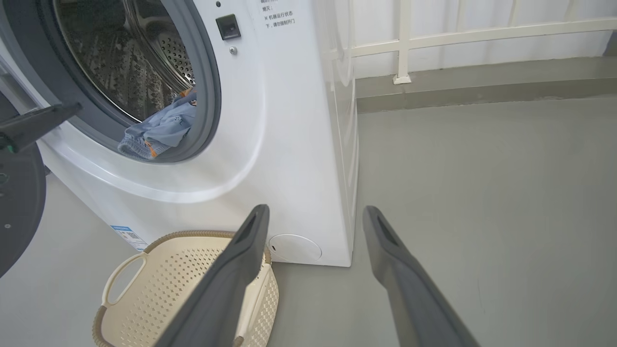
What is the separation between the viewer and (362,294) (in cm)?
45.2

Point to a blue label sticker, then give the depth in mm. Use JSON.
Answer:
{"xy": [127, 236], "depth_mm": 583}

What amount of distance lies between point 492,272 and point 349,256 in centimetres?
27.0

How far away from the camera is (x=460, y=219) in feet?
1.737

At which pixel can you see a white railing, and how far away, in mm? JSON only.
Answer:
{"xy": [435, 41], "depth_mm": 846}

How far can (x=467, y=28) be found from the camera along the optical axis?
2.711ft

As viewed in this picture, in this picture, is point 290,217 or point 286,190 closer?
point 286,190

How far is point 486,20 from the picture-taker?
801 mm

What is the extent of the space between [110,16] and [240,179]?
20.30 inches

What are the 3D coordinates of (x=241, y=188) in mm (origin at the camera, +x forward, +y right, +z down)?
(378, -107, 27)

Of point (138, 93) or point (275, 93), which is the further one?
point (138, 93)

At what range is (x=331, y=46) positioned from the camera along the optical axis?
268 mm

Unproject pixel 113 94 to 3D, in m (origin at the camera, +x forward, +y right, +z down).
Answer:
(0.468, -0.400, -0.159)

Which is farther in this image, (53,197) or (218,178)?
(53,197)

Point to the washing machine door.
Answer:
[20, 203]

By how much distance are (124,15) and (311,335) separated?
815 millimetres

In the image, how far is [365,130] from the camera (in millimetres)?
891

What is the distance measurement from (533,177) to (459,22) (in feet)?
1.954

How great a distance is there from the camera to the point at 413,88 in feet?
2.988

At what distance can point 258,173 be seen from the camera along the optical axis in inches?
13.72
